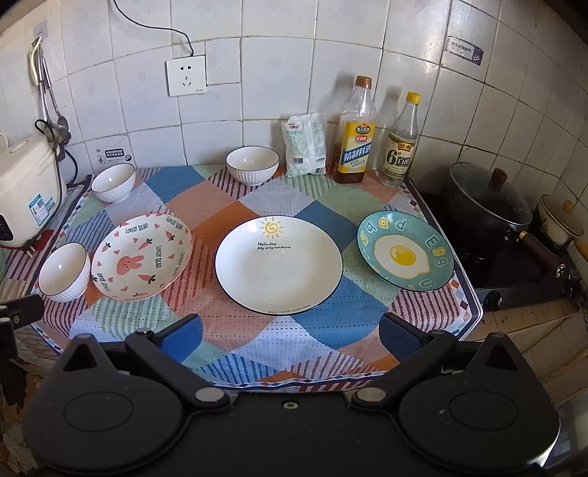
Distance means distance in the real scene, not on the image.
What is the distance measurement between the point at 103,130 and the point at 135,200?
235 millimetres

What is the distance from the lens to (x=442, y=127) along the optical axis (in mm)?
596

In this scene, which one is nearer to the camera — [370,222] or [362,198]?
[370,222]

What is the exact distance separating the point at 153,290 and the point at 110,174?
0.385 m

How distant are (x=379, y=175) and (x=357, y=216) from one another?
0.185 meters

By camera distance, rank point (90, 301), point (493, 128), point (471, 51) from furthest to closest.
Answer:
point (493, 128), point (471, 51), point (90, 301)

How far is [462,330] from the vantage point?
0.433 metres

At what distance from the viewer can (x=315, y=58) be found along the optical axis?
479mm

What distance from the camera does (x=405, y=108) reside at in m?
0.526

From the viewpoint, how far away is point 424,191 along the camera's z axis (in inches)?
29.68

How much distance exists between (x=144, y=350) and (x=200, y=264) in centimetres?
40.1

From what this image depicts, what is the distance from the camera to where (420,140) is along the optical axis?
63.2 centimetres

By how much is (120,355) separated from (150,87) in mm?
646

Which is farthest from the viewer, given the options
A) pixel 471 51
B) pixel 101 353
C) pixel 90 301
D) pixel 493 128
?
pixel 493 128

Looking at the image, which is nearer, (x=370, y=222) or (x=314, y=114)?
(x=370, y=222)

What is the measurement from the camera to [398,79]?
0.510 meters

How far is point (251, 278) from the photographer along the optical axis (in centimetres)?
44.3

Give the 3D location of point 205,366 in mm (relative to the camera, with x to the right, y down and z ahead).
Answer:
(-149, 200, 440)

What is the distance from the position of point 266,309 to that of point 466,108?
0.706 m

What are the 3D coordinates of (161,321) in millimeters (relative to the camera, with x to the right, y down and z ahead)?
(-198, 105, 382)

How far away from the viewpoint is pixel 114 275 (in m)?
0.421

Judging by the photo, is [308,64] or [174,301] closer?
[174,301]

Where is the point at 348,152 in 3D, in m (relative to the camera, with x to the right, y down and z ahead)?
(0.134, -0.229, 0.583)
